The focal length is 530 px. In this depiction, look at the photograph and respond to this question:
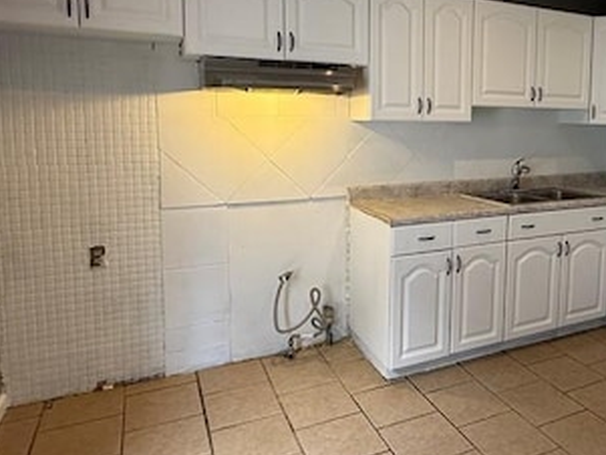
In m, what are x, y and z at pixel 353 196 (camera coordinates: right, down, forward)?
(0.34, -0.20, 3.29)

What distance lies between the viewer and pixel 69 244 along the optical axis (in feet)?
9.71

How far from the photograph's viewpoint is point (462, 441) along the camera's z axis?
7.69 feet

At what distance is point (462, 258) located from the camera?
112 inches

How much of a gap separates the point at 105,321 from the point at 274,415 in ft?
3.31

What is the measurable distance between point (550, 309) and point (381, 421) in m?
1.32

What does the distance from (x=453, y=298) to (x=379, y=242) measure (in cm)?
53

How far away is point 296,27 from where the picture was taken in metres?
2.67

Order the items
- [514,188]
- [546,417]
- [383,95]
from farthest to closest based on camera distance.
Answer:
[514,188]
[383,95]
[546,417]

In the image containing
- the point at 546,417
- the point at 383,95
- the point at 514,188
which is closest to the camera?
the point at 546,417

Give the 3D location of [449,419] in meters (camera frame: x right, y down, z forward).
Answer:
(0.72, 0.90, 2.52)

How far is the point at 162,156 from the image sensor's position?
9.76ft

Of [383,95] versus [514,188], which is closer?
[383,95]

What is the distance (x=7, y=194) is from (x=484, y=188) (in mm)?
2654

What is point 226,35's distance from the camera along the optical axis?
2599 mm

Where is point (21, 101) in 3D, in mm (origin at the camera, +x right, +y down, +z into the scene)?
(-1222, -600, 2769)

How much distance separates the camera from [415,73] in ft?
9.45

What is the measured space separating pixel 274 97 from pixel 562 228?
6.21 ft

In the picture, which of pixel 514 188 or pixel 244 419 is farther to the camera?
pixel 514 188

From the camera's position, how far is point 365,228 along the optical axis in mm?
3068

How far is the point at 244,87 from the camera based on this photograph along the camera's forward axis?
2679mm

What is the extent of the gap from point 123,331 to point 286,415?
988 mm

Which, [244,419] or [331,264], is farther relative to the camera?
[331,264]
